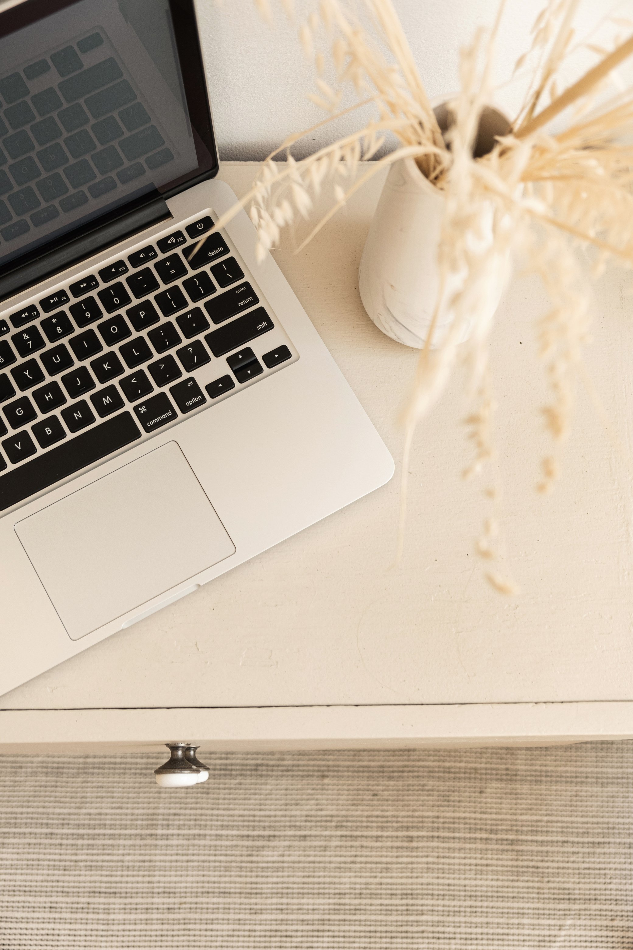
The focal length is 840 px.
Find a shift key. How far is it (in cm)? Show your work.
Position in the image: (239, 332)
Edges: (209, 348), (269, 316)
Size in the image = √((269 - 209)² + (348 - 316)²) = 68 px
True size ≈ 4.1 cm
Distance from the camera = focal length × true size / size in the image = 840 × 4.1 / 68 = 50.6 cm
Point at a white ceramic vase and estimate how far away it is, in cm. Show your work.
Position in the image: (414, 260)
Edges: (423, 344), (437, 110)
Size in the image = √((437 - 423)² + (344 - 110)²) = 234 px
True size ≈ 12.4 cm
Distance from the camera = focal length × true size / size in the image = 840 × 12.4 / 234 = 44.5 cm
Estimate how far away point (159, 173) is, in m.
0.510
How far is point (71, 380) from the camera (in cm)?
50.1
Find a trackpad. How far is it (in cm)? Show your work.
Position in the image: (123, 540)
Edges: (44, 584), (205, 495)
Size in the image = √((205 - 44)² + (584 - 495)²) = 184 px
True size ≈ 10.9 cm
Distance from the camera = focal length × true size / size in the image = 840 × 10.9 / 184 = 49.8 cm
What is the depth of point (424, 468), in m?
0.523
